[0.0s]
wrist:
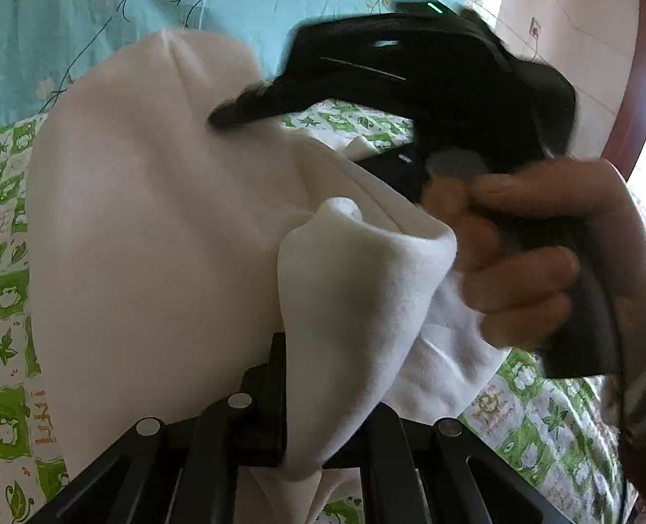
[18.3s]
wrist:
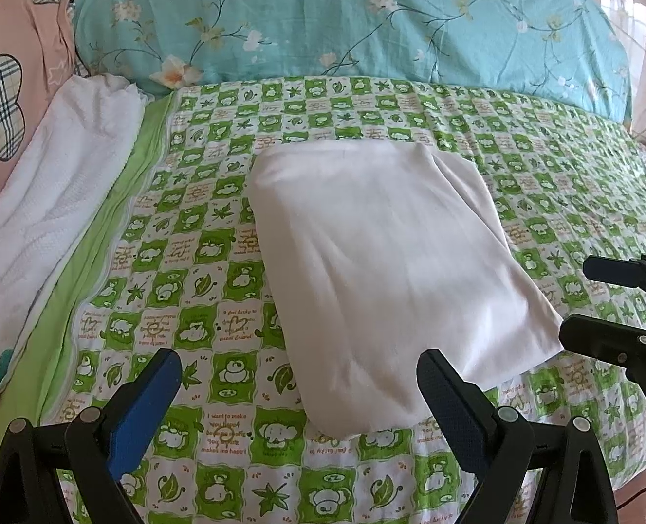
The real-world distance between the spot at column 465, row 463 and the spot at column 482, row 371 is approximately 16.8cm.
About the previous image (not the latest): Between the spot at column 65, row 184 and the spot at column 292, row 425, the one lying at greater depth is the spot at column 65, row 184.
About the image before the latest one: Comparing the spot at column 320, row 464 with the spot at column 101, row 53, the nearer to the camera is the spot at column 320, row 464.
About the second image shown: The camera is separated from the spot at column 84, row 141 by 40.3cm.
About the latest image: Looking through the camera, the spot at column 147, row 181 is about 39.8cm away.
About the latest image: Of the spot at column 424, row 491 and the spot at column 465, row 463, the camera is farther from the spot at column 424, row 491.
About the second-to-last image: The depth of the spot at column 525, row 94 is 8.5cm.
